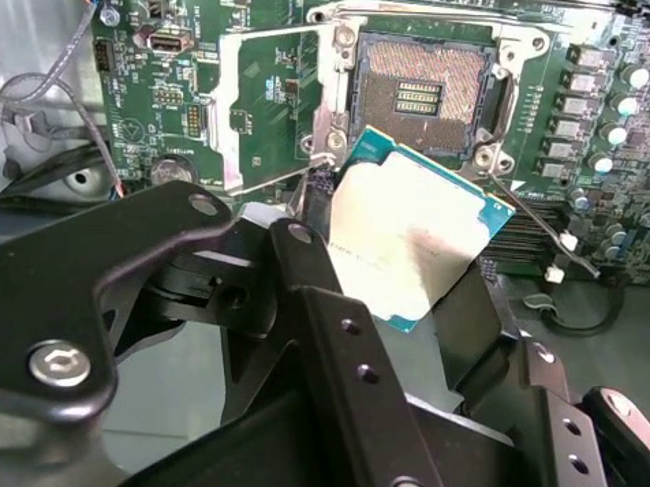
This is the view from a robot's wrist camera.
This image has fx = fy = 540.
Question: Report the point-to-point distance between pixel 59,164 and pixel 224,314. Give it in centimeters. Just the number.
Answer: 21.7

Question: Determine whether pixel 355,259 or pixel 400,115 is closer to the camera.
Answer: pixel 355,259

Question: Where along the depth axis is pixel 153,475, counting from the camera? Give it in centimeters. Just the number.
Answer: 6.2

Question: Looking at this photo, what's the depth of pixel 224,314? Give it in centimeters. Just the number.
Answer: 11.3

Question: camera to pixel 346,426 distance pls
Give it in centimeters. Just the number.
Answer: 6.9

Question: Which is closer to the camera if you compare pixel 336,468 and pixel 59,164?
Answer: pixel 336,468

Question: How much distance lies between pixel 346,426 and pixel 400,115, point to point? Give it in centimeters. Just the number.
Answer: 19.9

